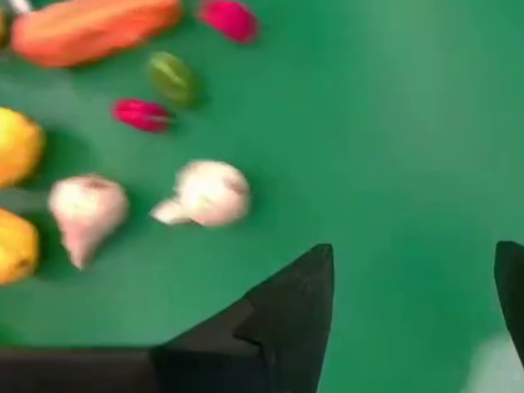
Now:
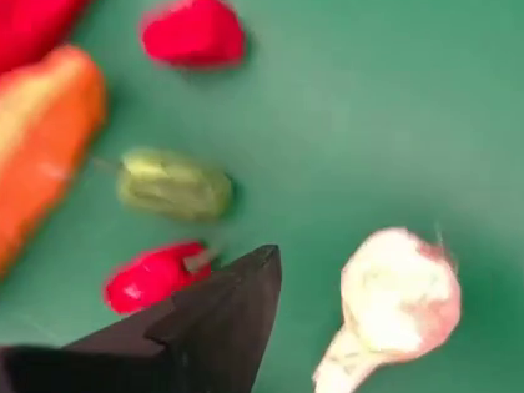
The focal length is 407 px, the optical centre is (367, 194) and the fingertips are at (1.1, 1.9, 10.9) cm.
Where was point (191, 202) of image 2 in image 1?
[175, 92]
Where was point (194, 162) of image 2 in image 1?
[187, 77]
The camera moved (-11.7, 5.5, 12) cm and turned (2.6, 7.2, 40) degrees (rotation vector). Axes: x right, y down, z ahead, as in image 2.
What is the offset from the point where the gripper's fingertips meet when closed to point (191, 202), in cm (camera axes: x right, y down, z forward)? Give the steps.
Same point in image 1: (175, 92)
Lens distortion: small
Without the rotation = (175, 92) rotated by (-2.6, -7.2, -40) degrees = (96, 278)
Parallax in x = 96 - 191 = -95 px
Pixels from centre = 96 - 367 = -271 px
Depth = (focal length * move right - pixels from centre * move ahead) / parallax = (407 * (-11.7) - (-271) * 12) / (-95) = (-4761.9 - (-3252)) / (-95) = -1509.9 / (-95) = 15.9 cm
Right of the camera = (x - centre x) * depth / focal length = (191 - 367) * 15.9 / 407 = -6.9 cm
Down from the camera = (y - centre y) * depth / focal length = (202 - 194) * 15.9 / 407 = 0.3 cm
From the fingertips = (right, down, depth) - fingertips = (-6.9, 0.3, 15.9) - (1.1, 1.9, 10.9) = (-8.0, -1.6, 5.0) cm
Between the fingers? no
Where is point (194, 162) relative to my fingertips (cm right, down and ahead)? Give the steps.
Same point in image 1: (187, 77)
Lens distortion: small
Without the rotation = (187, 77) rotated by (-2.6, -7.2, -40) degrees = (96, 258)
Parallax in x = 96 - 194 = -98 px
Pixels from centre = 96 - 367 = -271 px
Depth = (focal length * move right - pixels from centre * move ahead) / parallax = (407 * (-11.7) - (-271) * 12) / (-98) = (-4761.9 - (-3252)) / (-98) = -1509.9 / (-98) = 15.4 cm
Right of the camera = (x - centre x) * depth / focal length = (194 - 367) * 15.4 / 407 = -6.5 cm
Down from the camera = (y - centre y) * depth / focal length = (162 - 194) * 15.4 / 407 = -1.2 cm
From the fingertips = (right, down, depth) - fingertips = (-6.5, -1.2, 15.4) - (1.1, 1.9, 10.9) = (-7.6, -3.1, 4.5) cm
Between the fingers? no
